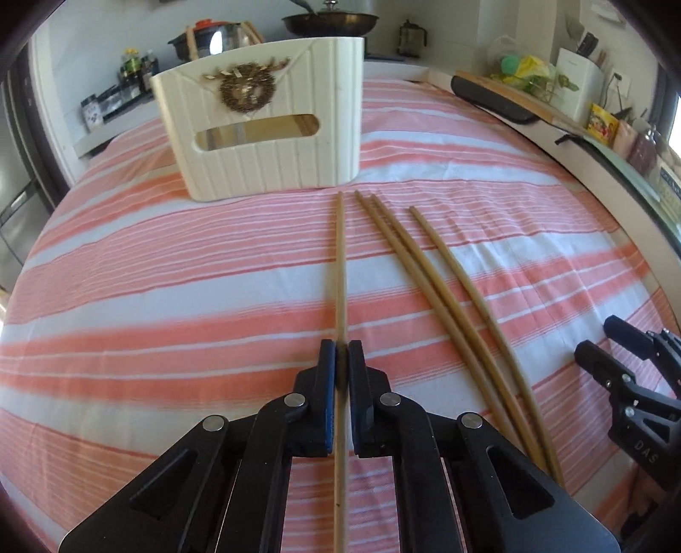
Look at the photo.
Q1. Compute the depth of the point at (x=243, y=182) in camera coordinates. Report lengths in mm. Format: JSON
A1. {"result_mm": 195}

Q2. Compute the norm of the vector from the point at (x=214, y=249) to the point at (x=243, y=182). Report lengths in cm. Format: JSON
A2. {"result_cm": 6.5}

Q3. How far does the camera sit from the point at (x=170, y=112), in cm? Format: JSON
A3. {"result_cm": 13.3}

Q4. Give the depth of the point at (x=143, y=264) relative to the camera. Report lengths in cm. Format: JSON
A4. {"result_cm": 16.1}

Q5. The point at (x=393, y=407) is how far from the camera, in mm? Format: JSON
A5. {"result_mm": 72}

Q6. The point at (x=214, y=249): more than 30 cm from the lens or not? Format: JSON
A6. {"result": false}

